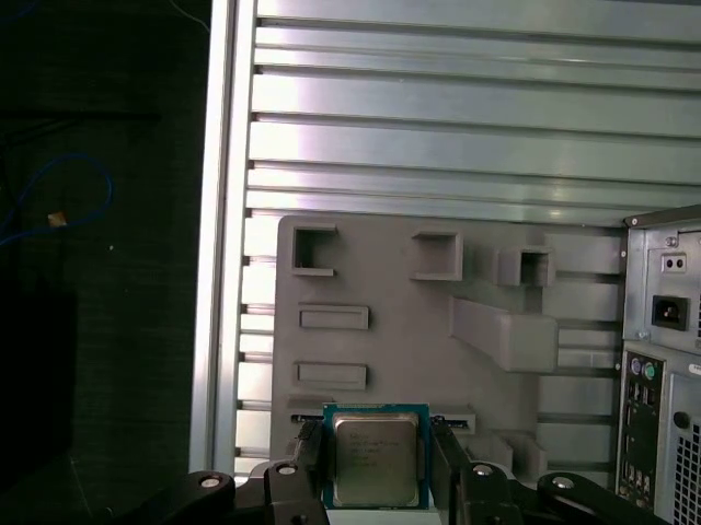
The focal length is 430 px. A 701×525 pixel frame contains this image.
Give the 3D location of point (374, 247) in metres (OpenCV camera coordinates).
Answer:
(0.019, -0.016, 0.353)

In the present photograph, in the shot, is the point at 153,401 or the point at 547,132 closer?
the point at 547,132

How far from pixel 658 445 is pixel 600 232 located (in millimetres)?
167

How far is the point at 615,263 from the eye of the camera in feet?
1.184

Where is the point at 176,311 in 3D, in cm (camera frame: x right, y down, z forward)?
(-48.3, 12.1, 119.9)

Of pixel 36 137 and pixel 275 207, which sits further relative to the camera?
pixel 36 137

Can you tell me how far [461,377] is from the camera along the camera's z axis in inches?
13.92

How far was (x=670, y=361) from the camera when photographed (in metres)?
0.300

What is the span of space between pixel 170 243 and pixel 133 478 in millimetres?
665

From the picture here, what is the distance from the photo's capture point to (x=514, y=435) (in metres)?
0.349

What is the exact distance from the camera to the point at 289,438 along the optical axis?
34.5cm

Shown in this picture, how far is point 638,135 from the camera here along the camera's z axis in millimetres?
361

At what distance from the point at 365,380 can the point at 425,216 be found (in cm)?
14.2

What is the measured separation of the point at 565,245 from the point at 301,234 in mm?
219

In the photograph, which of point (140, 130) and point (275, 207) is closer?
point (275, 207)

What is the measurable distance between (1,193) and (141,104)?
0.455 metres

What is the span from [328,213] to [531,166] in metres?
0.175

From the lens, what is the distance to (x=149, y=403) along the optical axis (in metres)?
1.196

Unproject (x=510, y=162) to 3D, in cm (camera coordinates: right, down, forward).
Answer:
(13.4, -8.8, 36.0)

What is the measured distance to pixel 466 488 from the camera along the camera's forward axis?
97 millimetres

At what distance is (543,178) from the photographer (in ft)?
1.183
